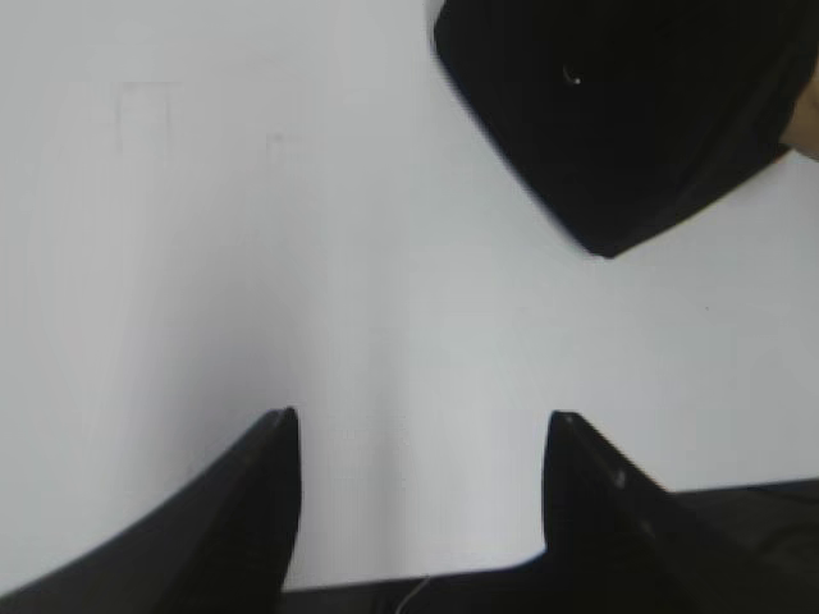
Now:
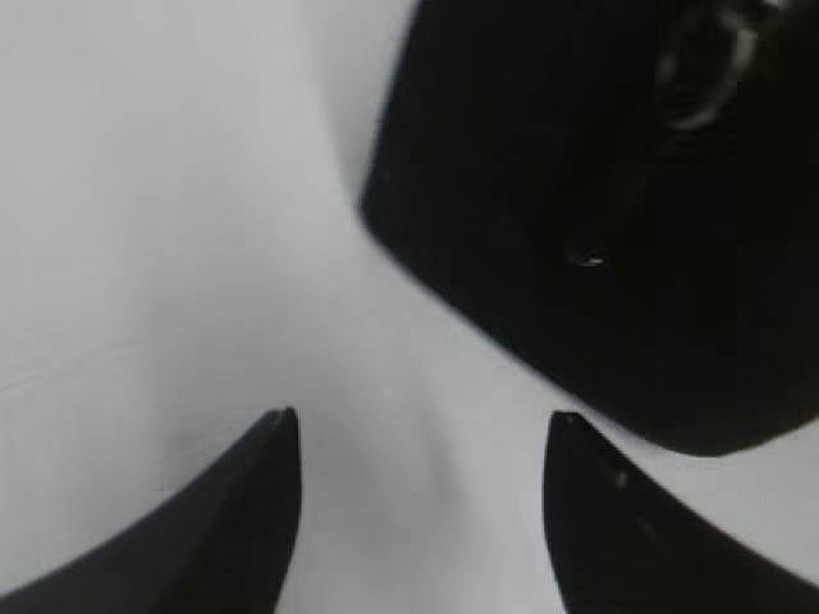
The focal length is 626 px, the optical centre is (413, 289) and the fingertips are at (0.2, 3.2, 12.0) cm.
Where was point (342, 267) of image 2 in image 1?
[408, 86]
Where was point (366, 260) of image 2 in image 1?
[429, 84]
